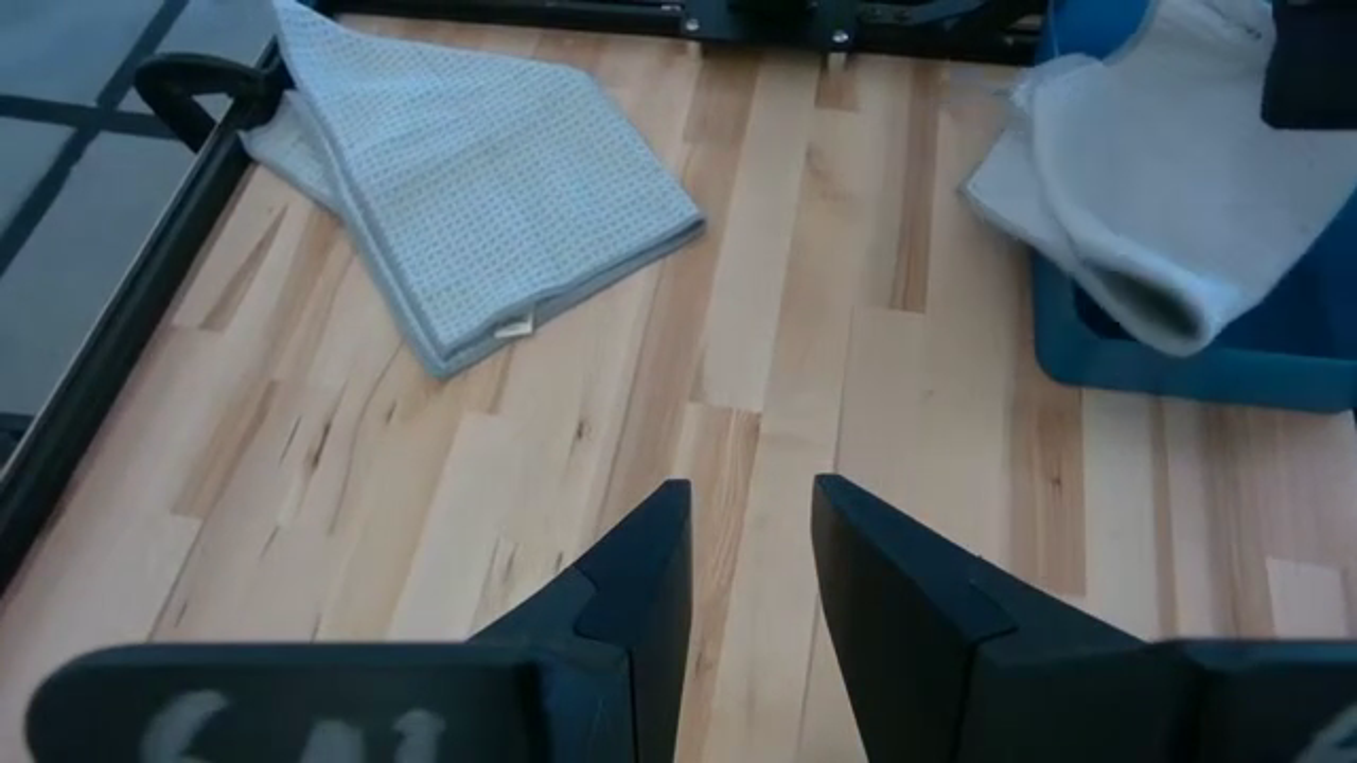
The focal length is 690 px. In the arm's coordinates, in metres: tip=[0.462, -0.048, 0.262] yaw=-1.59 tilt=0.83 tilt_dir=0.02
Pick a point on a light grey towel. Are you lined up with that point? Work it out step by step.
Light grey towel: at (505, 198)
Where the gripper would land if lowered straight down: (732, 668)
Offset right in the picture: about -0.145 m
Offset up in the picture: about 0.299 m
Picture right, in the arm's axes = (cos(yaw), sin(yaw)) = (cos(-1.59), sin(-1.59)) = (-0.019, -1.000)
Picture up, in the arm's axes = (-sin(yaw), cos(yaw)) = (1.000, -0.019)
Move = offset right * picture right + offset up * picture up = -0.145 * (-0.019, -1.000) + 0.299 * (1.000, -0.019) = (0.302, 0.139) m
Goal = tip + move = (0.462, -0.048) + (0.302, 0.139) = (0.764, 0.091) m
Length of the move = sqrt(0.302^2 + 0.139^2) = 0.332 m
Lined up (within 0.02 m)? 0.332 >= 0.02, so no
